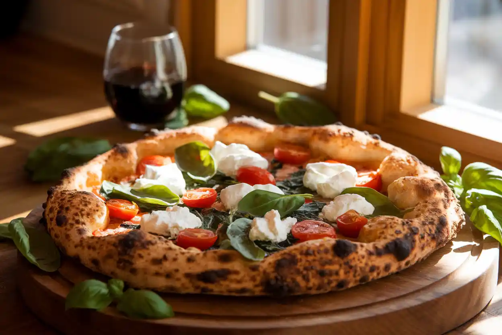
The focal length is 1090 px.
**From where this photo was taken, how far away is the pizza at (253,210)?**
Estimated at 77.6 cm.

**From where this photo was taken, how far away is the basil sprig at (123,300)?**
Estimated at 68.4 cm.

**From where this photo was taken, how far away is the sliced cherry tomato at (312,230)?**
Estimated at 75.5 cm.

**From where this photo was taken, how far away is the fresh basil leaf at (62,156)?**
Estimated at 96.5 cm.

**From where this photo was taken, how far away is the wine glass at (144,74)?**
Estimated at 105.1 cm.

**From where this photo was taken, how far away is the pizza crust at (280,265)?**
Estimated at 69.7 cm.

